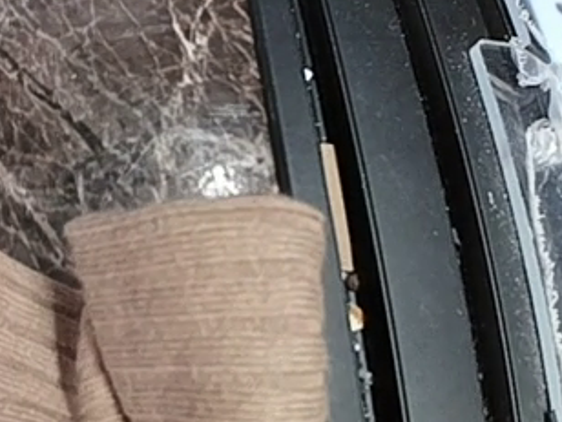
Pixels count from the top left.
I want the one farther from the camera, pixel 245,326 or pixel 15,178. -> pixel 15,178
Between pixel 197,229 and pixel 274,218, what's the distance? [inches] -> 0.4 inches
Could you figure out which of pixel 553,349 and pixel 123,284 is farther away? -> pixel 553,349
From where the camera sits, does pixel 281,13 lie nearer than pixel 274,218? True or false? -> false
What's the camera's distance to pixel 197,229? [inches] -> 3.2 inches
